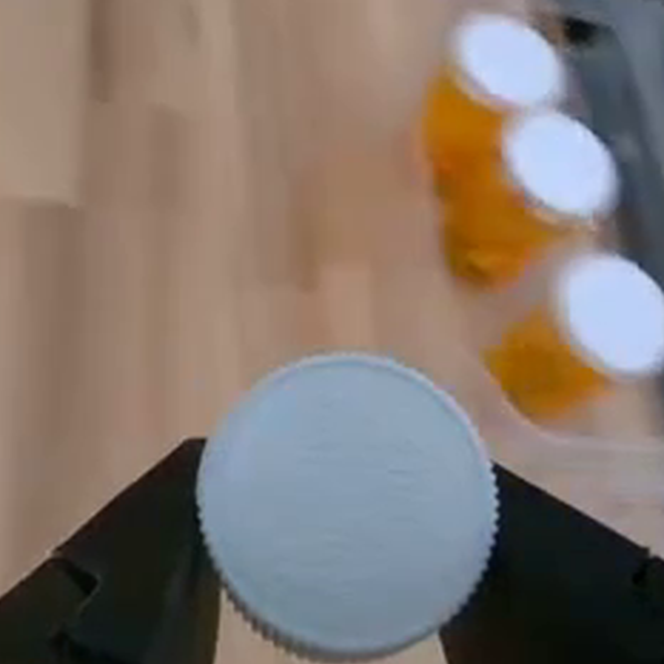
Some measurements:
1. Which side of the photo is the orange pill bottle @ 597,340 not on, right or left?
Left
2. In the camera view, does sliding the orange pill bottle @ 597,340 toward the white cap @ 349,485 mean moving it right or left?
Left
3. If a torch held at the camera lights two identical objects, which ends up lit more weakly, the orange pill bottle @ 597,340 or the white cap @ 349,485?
The orange pill bottle
